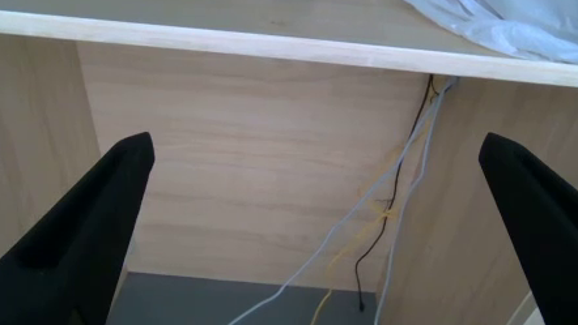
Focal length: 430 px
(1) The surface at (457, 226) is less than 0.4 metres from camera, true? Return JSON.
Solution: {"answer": false}
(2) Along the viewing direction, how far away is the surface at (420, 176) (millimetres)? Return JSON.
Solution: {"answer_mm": 881}
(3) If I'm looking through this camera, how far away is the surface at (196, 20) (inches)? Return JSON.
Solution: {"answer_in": 13.4}
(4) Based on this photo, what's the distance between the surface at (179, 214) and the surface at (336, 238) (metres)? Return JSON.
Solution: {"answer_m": 0.390}
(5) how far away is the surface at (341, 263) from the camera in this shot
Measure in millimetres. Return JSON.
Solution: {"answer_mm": 1108}
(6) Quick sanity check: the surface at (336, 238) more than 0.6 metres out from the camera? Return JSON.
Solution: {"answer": true}
